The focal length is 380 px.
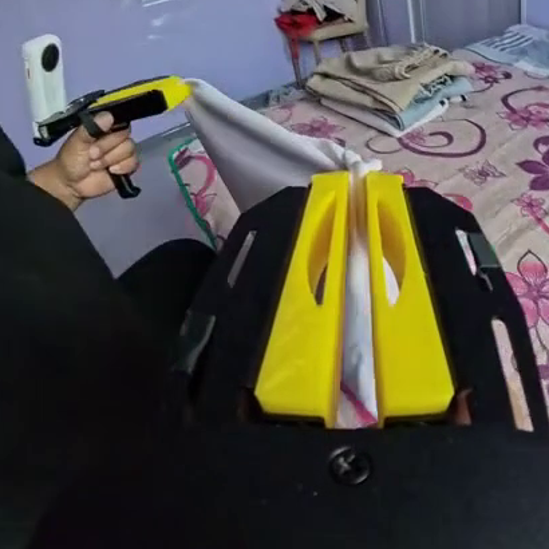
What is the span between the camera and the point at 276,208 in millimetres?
103

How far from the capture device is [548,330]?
0.395 m

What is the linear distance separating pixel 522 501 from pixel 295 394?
41 mm

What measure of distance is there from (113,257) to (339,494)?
187.3 centimetres

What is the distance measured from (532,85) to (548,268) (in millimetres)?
739

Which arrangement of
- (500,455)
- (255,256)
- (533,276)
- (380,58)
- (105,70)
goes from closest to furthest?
(500,455), (255,256), (533,276), (380,58), (105,70)

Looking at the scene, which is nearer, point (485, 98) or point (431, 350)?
point (431, 350)

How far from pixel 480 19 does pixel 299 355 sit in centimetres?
217.1

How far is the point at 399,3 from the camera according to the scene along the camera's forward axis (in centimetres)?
186.9

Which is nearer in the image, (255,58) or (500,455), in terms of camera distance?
(500,455)

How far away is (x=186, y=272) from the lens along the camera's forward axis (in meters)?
0.674

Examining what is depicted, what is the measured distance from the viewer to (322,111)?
0.969 m

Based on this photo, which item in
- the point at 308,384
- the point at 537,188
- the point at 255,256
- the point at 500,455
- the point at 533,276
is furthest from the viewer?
the point at 537,188

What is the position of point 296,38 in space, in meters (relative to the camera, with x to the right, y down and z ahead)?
(0.099, -1.603, 2.264)

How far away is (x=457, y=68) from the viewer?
0.746 m

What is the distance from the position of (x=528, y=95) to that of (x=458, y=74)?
24.1 cm

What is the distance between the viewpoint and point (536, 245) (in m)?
0.481

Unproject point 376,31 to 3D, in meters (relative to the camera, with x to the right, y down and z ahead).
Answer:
(0.660, -1.646, 2.153)

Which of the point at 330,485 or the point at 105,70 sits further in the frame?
the point at 105,70

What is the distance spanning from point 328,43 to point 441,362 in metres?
2.867

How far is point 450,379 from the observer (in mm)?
63

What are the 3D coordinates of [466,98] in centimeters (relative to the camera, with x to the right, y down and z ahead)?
(51.5, -46.4, 85.2)

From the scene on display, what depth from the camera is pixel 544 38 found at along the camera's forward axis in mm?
1050
